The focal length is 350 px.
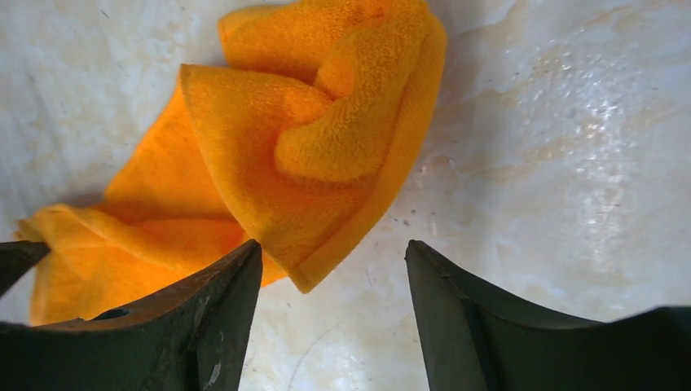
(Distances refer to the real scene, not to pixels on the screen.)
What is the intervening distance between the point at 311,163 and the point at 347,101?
2.9 cm

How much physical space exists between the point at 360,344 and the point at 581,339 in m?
0.196

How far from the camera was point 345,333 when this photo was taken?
0.226 meters

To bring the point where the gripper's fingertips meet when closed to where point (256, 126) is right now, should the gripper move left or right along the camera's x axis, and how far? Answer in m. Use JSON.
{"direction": "left", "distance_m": 0.036}

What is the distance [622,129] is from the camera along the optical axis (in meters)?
0.140

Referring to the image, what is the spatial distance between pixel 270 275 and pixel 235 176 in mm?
69

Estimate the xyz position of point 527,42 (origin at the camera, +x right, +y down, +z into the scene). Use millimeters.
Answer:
(75, -64, 143)

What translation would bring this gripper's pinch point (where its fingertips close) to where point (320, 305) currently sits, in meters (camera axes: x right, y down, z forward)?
(-0.012, 0.049, 0.079)

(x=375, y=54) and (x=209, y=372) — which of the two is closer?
(x=209, y=372)

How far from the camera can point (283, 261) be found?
148mm

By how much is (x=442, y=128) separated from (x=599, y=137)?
0.209 feet

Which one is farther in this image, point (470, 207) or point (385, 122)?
point (470, 207)

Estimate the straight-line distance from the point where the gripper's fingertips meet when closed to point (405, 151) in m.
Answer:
0.049

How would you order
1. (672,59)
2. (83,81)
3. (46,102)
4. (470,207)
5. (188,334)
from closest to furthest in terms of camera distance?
(188,334) → (672,59) → (470,207) → (83,81) → (46,102)

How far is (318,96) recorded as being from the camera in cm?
15.7

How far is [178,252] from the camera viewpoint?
0.762ft

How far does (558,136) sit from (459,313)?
4.14 inches

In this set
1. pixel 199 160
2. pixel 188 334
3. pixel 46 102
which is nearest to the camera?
pixel 188 334

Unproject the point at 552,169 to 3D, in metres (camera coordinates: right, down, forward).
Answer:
(0.091, -0.013, 0.153)

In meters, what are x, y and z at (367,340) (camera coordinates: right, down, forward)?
(0.014, 0.090, 0.222)

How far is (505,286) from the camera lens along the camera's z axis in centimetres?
17.7

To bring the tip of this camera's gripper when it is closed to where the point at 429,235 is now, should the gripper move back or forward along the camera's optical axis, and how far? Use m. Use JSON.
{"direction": "forward", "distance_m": 0.036}

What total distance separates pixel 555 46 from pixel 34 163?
0.397 metres

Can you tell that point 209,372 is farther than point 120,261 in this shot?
No

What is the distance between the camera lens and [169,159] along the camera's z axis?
0.767 ft

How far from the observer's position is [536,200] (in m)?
0.160

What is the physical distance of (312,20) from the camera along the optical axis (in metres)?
0.159
